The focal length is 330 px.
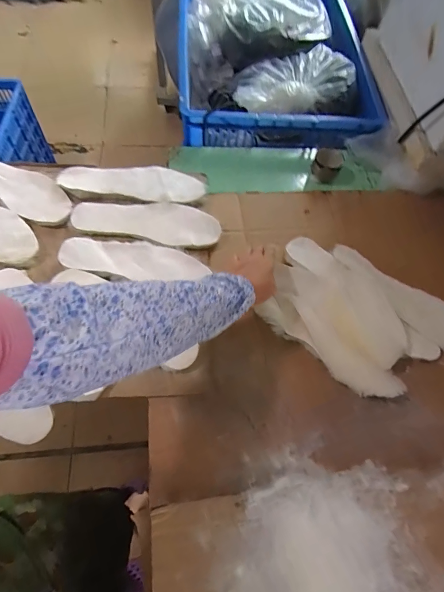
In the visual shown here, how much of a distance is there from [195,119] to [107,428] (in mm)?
993

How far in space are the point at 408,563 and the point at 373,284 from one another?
386 mm

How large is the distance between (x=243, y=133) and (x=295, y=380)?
58.1 centimetres

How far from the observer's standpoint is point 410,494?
40.4 centimetres

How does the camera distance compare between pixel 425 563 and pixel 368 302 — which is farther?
pixel 368 302

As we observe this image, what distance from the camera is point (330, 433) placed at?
0.482 metres

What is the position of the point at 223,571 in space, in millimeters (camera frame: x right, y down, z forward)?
(2, 317, 375)

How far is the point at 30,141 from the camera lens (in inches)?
56.70

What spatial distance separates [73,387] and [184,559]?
0.263 meters

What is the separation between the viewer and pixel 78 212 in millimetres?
637

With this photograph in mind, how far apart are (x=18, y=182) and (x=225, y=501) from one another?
0.660 meters

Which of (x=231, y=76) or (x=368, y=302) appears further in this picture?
(x=231, y=76)

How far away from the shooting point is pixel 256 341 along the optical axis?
0.546m

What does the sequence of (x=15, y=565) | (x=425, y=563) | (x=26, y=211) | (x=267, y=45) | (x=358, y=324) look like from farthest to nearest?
(x=267, y=45) → (x=26, y=211) → (x=358, y=324) → (x=425, y=563) → (x=15, y=565)

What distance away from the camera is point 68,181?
0.661 m

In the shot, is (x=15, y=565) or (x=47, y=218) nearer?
(x=15, y=565)

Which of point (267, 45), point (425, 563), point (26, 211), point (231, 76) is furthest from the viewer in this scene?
point (231, 76)

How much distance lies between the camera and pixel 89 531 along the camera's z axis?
486mm

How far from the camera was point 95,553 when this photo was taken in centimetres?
47.5

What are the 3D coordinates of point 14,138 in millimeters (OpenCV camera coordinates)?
(-805, -608, 1323)

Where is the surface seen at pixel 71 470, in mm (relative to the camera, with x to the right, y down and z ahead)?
(-493, 574, 1087)

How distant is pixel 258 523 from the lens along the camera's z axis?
396 millimetres
